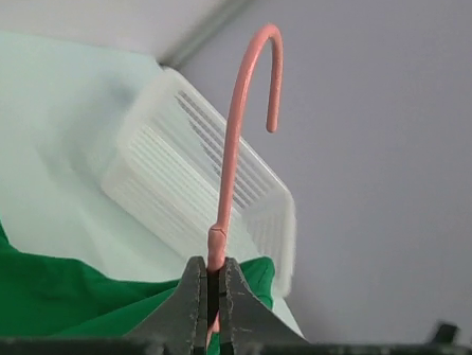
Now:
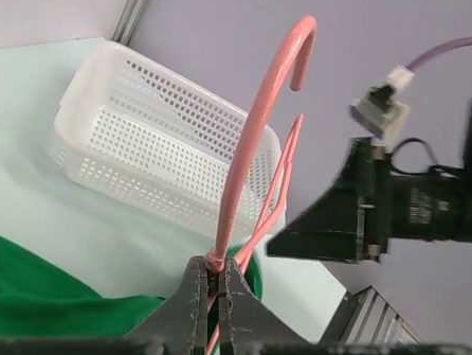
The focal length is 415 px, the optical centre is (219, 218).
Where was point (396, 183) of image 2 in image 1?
moved
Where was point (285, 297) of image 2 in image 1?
out of view
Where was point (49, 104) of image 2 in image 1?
[96, 108]
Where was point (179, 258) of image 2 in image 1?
hidden
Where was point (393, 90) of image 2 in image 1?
moved
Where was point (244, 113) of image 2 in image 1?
[270, 172]
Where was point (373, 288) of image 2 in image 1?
out of view
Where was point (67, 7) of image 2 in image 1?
[137, 23]
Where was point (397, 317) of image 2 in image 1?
out of view
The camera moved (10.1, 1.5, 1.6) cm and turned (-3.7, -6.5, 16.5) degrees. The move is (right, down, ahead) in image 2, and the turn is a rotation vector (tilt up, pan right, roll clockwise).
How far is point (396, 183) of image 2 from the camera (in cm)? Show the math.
Match in image 1: it moved, so can't triangulate
Estimated depth ≈ 34.1 cm
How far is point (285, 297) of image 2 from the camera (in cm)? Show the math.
Match in image 1: out of view, so can't triangulate
Estimated depth ≈ 68.7 cm
